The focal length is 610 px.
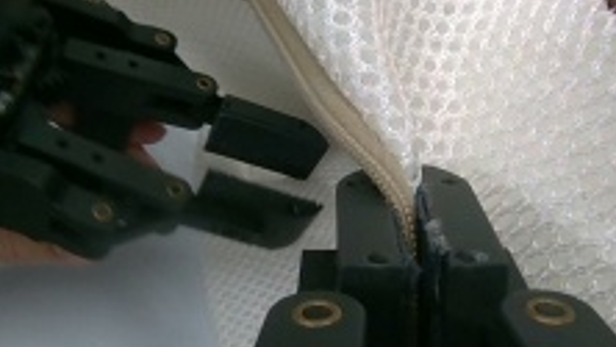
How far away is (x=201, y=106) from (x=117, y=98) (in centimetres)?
2.7

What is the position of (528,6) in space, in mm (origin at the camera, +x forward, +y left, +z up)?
(145, -54, 41)

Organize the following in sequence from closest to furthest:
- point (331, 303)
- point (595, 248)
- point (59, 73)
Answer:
1. point (331, 303)
2. point (595, 248)
3. point (59, 73)

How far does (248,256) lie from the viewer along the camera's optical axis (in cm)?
22.5

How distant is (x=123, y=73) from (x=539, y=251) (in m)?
0.139

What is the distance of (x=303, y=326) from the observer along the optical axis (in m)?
0.069

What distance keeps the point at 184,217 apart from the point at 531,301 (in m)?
0.135

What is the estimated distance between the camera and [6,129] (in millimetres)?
171

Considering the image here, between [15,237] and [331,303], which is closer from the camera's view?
[331,303]

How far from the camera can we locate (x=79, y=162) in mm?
174

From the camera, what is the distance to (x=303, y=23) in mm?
120

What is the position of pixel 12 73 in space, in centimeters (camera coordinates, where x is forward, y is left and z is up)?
(17.4, 8.0, 2.7)

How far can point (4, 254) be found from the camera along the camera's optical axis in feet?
0.662

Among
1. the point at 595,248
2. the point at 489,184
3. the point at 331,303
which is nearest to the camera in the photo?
the point at 331,303

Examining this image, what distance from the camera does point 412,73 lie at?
0.148 metres

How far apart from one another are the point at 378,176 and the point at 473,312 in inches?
1.32

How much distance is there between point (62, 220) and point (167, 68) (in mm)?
60

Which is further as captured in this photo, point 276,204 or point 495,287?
point 276,204

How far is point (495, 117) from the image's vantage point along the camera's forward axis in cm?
13.9

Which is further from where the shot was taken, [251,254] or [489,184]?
[251,254]

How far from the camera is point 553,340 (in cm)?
6.3

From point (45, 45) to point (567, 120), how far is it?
0.491ft

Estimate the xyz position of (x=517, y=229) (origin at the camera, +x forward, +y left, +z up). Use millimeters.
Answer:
(123, -44, -12)
